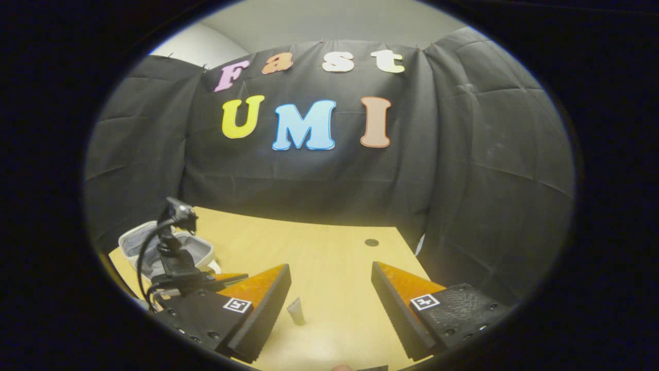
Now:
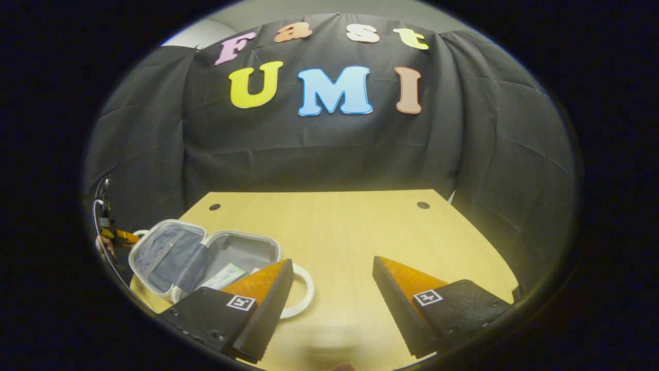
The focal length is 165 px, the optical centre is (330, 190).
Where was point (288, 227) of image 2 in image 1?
[234, 244]
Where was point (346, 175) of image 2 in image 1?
[309, 207]
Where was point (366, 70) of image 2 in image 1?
[333, 104]
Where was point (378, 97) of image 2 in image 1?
[342, 132]
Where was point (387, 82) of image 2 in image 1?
[353, 115]
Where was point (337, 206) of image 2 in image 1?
[281, 235]
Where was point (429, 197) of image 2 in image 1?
[385, 234]
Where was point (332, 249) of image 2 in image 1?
[254, 267]
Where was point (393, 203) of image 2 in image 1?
[337, 238]
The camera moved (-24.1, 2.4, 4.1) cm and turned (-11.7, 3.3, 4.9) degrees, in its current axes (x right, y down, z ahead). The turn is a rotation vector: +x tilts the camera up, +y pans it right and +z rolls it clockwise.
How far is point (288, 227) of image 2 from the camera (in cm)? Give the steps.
Same point in image 1: (234, 244)
Lens distortion: too large to triangulate
Estimated depth ~ 47.9 cm
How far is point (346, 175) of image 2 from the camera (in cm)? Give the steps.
Same point in image 1: (309, 207)
Lens distortion: small
Without the rotation = (309, 207) rotated by (11.7, -3.3, -4.9) degrees = (299, 175)
Disparity in x = 299 - 346 = -47 px
Pixels from centre = 299 - 330 = -31 px
Depth = (focal length * move right - pixels from centre * move ahead) / disparity = (165 * (-24.1) - (-31) * 4.1) / (-47) = (-3976.5 - (-127.1)) / (-47) = -3849.4 / (-47) = 81.9 cm
